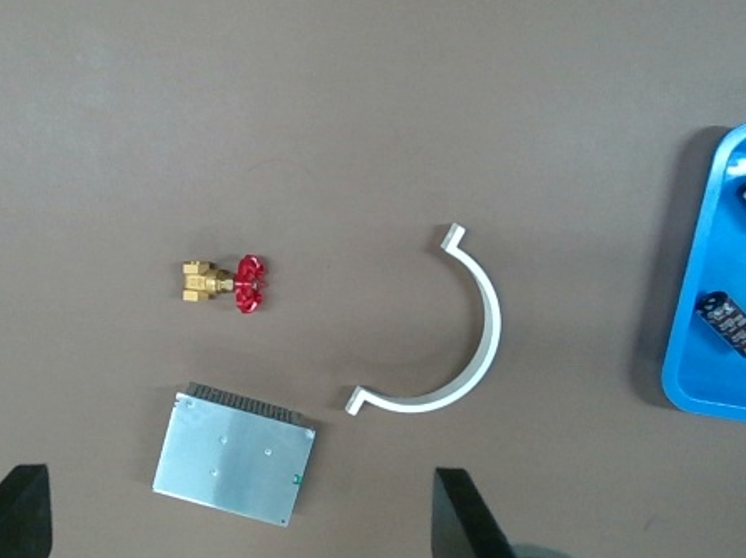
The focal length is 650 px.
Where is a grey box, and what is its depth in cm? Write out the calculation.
Pixel: (237, 451)
Opposite edges: (167, 435), (304, 473)
Size in the image = sqrt((304 - 167)^2 + (473 - 435)^2) = 142 px
Actual size ≈ 13.0 cm
Distance = focal length * actual size / size in the image = 650 * 13.0 / 142 = 59.5 cm
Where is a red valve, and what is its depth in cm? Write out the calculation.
Pixel: (248, 280)
Opposite edges: (249, 255), (249, 312)
Size in the image = 312 - 255 = 57 px
Actual size ≈ 5.0 cm
Distance = focal length * actual size / size in the image = 650 * 5.0 / 57 = 57.0 cm
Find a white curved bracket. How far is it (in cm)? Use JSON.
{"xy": [456, 389], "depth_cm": 59.3}
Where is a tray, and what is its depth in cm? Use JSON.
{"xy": [743, 260], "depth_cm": 59.3}
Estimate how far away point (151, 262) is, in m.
0.608
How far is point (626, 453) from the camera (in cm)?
62.0
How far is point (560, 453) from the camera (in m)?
0.621
